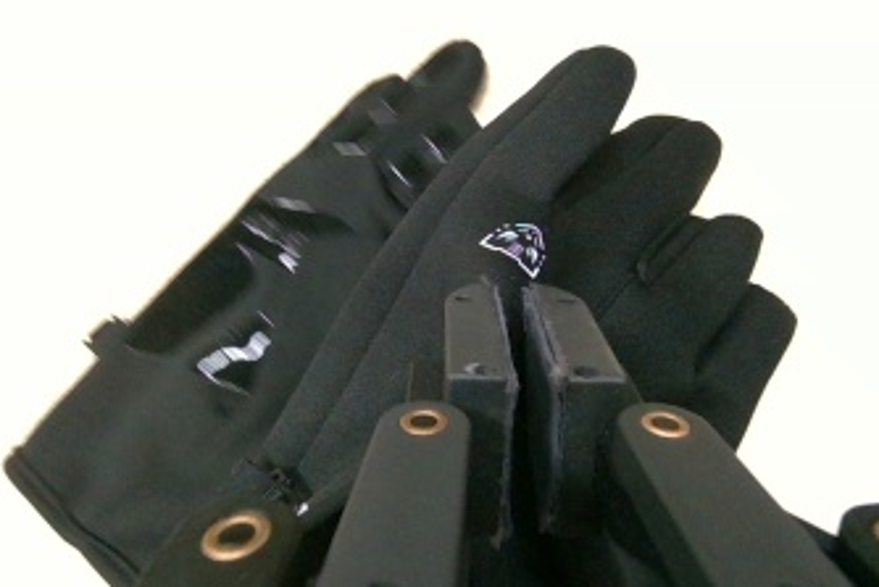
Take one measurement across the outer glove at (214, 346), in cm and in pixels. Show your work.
Physical size ≈ 21.4 cm
Edges: (55, 526), (478, 50)
Size in pixels = √((478 − 55)² + (526 − 50)²) = 637 px
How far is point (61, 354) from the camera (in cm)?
20.0
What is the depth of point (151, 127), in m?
0.248
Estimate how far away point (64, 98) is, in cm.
26.4
